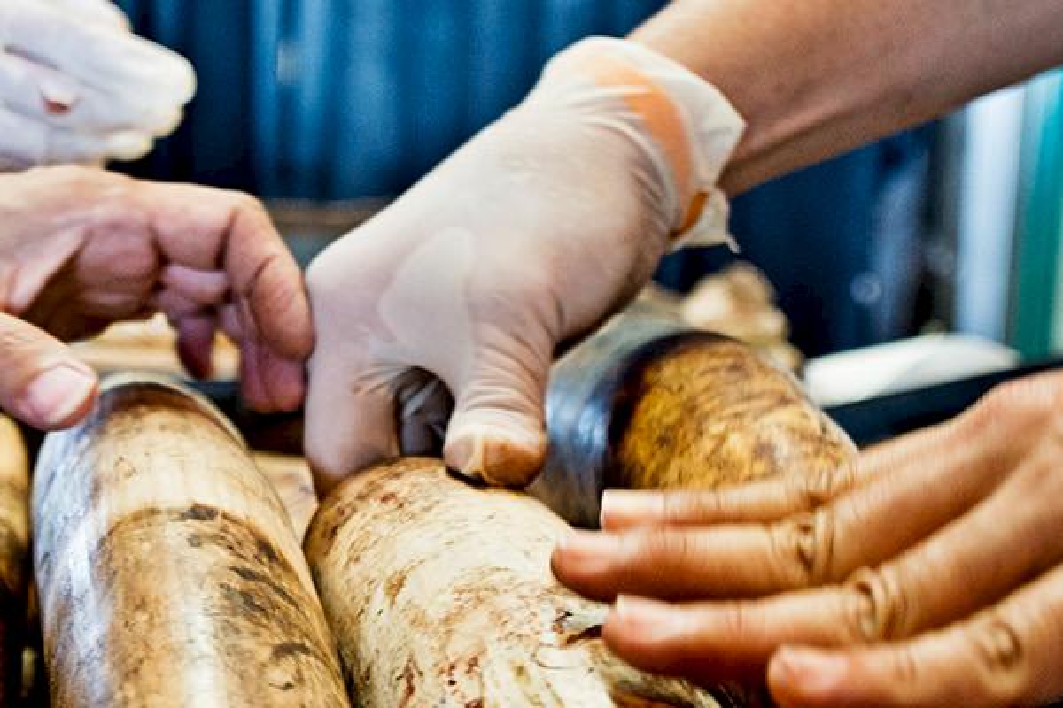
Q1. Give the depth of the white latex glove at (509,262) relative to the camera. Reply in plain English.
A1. In this image, the depth of the white latex glove at (509,262) is roughly 56.1 cm.

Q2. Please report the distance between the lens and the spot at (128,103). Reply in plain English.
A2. The spot at (128,103) has a depth from the camera of 58.5 cm.

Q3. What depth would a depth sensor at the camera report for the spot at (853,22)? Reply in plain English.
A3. The depth of the spot at (853,22) is 64.2 cm.

